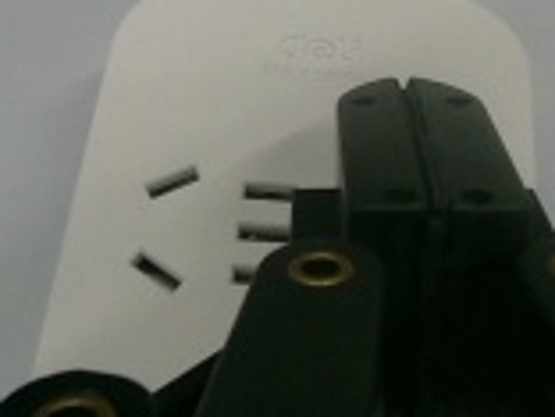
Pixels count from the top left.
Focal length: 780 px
How far is the white power strip located at [201, 140] located from the surface at [321, 397]? [cm] Leave out the unit.
6.6
How far is the surface at [19, 322] located from the surface at [492, 233]? [cm] Leave out the unit.
9.4
How far is the surface at [524, 226] located from the surface at [489, 90]? [cm] Leave out the unit.
4.8
How far is the surface at [222, 194] located from the surface at [339, 376]? [cm] Leave out the unit.
5.7
Please verify whether the lens is less than 10 centimeters from the surface at [339, 376]. Return a boolean.
True
Which has the larger depth value, the surface at [19, 322] or the white power strip located at [201, 140]?
surface at [19, 322]
Along the optical axis, what's the offset from the surface at [321, 397] to the surface at [489, 90]? [cm] Leave out the unit.
6.0
